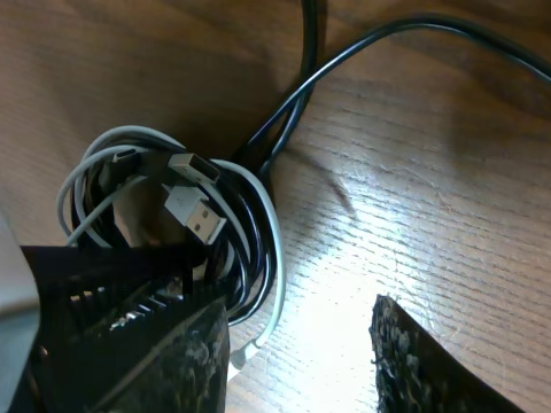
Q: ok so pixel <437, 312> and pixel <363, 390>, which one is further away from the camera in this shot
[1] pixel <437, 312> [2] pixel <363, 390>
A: 2
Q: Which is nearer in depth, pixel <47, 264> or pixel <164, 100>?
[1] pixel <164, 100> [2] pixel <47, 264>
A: 2
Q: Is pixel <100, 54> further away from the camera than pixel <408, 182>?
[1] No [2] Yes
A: 2
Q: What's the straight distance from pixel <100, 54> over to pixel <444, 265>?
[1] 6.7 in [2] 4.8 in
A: 1
